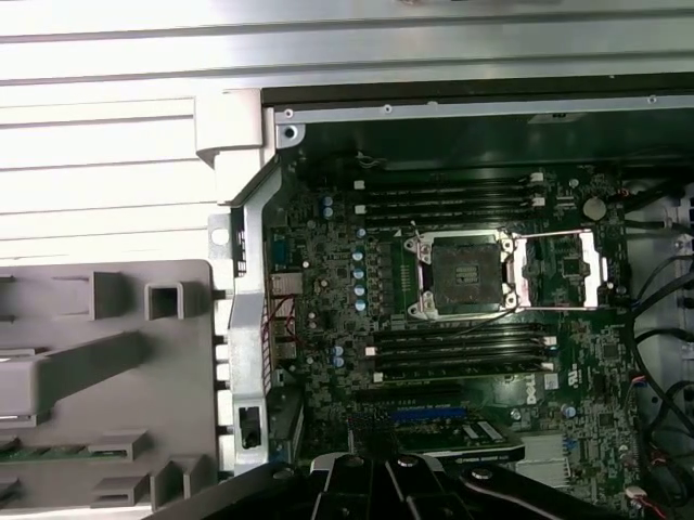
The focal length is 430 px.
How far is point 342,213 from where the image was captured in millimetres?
363

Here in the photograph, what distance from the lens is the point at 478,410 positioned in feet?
1.18

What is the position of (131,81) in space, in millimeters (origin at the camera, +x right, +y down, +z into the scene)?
(-191, -164, 383)

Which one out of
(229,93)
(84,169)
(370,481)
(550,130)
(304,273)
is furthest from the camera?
(84,169)

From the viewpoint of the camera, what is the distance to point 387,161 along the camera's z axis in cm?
34.1

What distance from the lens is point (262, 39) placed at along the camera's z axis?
384 millimetres

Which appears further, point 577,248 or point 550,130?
point 577,248

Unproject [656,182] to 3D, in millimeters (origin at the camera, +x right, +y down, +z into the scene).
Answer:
(283, -74, 386)

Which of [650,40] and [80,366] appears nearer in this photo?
[80,366]

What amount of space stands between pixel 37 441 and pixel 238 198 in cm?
31.7

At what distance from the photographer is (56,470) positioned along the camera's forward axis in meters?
0.36

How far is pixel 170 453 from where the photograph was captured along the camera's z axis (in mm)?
369

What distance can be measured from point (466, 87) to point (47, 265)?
1.208 ft

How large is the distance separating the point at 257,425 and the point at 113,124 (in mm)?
313

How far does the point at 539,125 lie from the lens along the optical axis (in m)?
0.25

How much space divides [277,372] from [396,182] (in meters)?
0.18

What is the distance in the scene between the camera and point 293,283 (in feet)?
1.09
